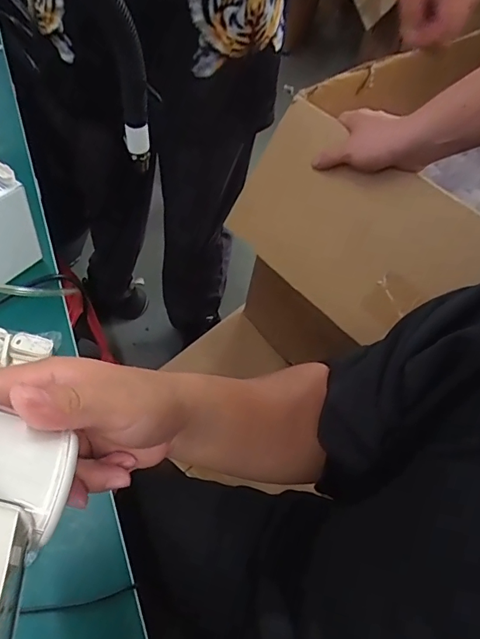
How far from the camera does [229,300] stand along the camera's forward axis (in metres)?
1.923

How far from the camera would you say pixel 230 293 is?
74.65 inches

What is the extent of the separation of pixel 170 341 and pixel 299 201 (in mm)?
812

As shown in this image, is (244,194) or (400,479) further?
(244,194)

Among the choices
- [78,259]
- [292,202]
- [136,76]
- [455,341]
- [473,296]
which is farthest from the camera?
[78,259]

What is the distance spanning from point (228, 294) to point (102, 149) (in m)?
0.964

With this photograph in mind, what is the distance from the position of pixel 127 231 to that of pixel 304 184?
692mm

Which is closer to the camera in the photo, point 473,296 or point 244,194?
point 473,296

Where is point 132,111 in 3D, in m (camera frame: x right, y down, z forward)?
(-0.126, -0.233, 0.560)

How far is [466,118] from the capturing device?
18.83 inches

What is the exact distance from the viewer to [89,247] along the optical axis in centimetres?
124.5

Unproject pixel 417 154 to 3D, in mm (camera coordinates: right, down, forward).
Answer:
(176, -162, 529)

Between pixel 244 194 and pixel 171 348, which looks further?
pixel 171 348

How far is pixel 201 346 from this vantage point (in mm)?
966

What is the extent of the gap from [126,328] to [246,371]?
508mm

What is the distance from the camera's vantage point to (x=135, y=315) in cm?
142.7

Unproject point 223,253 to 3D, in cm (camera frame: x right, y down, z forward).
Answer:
(-4.5, -15.0, 114.4)

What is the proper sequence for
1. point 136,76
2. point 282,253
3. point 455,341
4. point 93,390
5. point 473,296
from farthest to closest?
point 282,253
point 136,76
point 473,296
point 455,341
point 93,390

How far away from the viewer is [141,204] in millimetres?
1130

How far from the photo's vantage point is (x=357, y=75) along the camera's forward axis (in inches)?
26.77

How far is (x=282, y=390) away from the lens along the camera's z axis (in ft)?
1.170

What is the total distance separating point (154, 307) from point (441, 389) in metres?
1.154

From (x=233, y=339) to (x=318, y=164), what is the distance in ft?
1.446
